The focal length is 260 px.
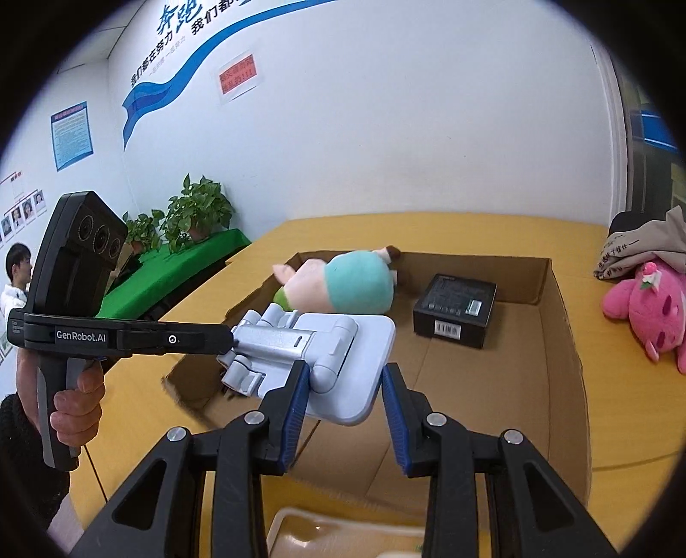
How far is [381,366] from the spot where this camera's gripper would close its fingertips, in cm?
1.9

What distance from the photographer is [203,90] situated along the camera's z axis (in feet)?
2.826

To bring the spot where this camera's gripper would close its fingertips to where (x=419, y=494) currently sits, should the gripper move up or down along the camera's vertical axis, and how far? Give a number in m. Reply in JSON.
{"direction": "down", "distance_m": 0.143}

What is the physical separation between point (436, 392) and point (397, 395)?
21.4 centimetres

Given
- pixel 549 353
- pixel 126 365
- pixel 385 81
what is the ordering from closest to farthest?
pixel 549 353, pixel 126 365, pixel 385 81

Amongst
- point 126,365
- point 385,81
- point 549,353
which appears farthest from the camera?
point 385,81

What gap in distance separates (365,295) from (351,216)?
26.36 inches

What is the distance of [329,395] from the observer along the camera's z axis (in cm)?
11.6

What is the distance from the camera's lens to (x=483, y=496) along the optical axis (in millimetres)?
155

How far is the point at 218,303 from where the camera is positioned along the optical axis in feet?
1.934

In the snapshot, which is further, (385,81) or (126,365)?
(385,81)

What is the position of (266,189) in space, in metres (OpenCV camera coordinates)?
(-0.353, -0.482, 1.079)

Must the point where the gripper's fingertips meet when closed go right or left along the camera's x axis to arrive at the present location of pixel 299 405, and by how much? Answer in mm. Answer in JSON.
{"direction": "left", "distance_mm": 19}

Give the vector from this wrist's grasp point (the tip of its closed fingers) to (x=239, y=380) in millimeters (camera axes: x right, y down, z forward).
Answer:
(-66, 15, 19)

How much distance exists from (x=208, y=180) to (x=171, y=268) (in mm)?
514

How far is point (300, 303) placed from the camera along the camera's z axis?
381 millimetres

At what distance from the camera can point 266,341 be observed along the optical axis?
5.73 inches

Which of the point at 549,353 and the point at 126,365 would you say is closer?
the point at 549,353

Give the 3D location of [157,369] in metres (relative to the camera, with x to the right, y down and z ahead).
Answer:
(-0.377, 0.145, 0.417)

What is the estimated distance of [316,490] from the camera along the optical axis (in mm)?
208

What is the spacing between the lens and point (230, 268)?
0.778 meters

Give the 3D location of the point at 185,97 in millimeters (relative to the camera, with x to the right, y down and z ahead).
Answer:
(-865, -1079, 913)

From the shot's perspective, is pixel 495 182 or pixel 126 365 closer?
pixel 126 365

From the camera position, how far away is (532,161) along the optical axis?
1.937 feet

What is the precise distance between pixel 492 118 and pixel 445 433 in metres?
0.884

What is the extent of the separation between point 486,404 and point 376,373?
0.207m

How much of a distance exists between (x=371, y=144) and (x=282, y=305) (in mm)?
700
